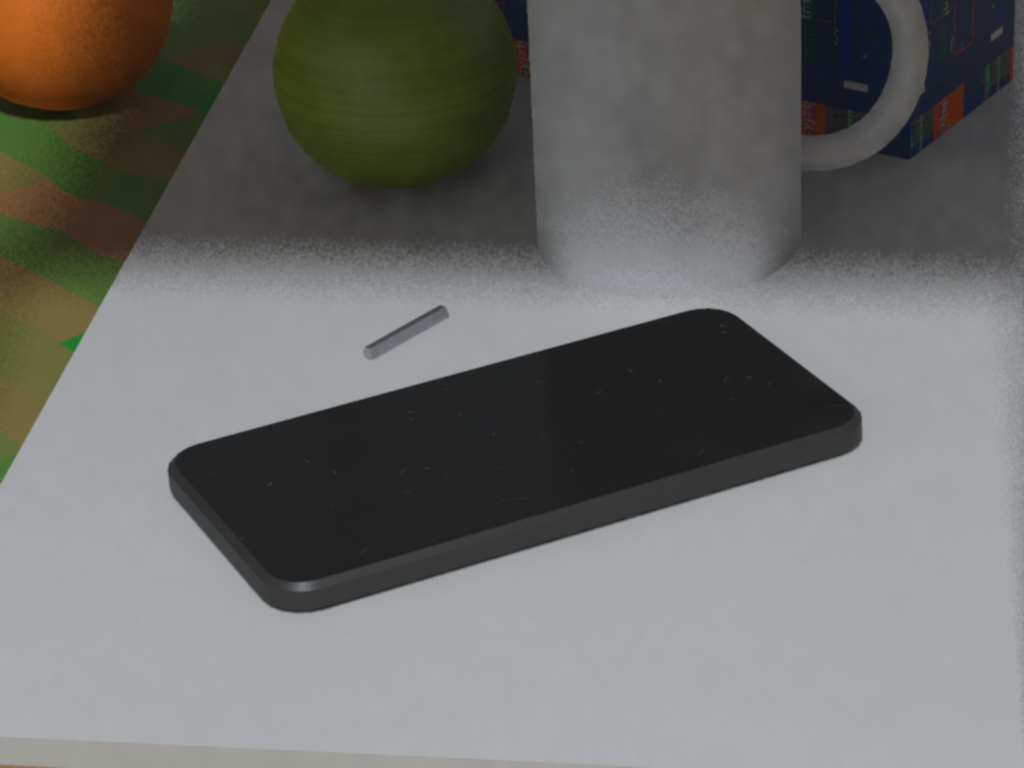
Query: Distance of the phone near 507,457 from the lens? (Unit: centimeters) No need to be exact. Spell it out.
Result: eighty-one centimetres
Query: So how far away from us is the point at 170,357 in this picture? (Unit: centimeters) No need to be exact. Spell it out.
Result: eighty-eight centimetres
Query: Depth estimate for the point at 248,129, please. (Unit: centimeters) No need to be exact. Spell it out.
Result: one hundred one centimetres
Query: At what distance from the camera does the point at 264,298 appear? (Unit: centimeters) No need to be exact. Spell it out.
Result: ninety-one centimetres
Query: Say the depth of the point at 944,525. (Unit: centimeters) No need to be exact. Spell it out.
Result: seventy-nine centimetres
